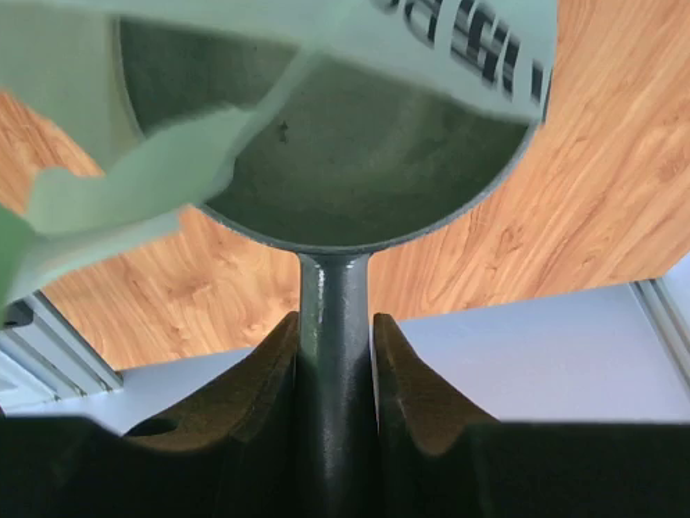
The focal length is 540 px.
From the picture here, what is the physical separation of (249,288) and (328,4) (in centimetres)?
44.6

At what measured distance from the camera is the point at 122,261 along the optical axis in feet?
1.443

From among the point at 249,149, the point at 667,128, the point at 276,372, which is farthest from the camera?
the point at 667,128

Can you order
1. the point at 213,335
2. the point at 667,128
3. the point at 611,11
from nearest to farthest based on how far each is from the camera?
the point at 611,11 < the point at 667,128 < the point at 213,335

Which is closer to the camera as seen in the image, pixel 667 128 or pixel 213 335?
pixel 667 128

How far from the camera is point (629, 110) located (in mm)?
400

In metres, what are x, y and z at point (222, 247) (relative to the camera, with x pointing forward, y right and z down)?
(0.450, -0.101, -0.009)

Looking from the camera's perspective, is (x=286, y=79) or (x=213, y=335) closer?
(x=286, y=79)

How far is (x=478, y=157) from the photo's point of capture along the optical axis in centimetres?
11.7

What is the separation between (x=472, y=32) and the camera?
9.7 cm

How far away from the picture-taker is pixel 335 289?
110 millimetres

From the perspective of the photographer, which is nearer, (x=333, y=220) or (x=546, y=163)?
(x=333, y=220)

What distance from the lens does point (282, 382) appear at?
0.313ft

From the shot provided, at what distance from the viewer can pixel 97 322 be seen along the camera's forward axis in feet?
1.697

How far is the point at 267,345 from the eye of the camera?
0.378ft

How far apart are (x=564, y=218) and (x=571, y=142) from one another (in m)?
0.121

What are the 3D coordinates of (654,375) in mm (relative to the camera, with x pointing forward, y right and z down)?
(698, 411, 155)

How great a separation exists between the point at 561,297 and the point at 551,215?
0.274 m

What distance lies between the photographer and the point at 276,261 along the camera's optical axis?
1.597 ft

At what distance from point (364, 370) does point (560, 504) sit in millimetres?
74

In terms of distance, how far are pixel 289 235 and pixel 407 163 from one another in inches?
1.54

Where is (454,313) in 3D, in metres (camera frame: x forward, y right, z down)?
(0.724, 0.148, 0.073)
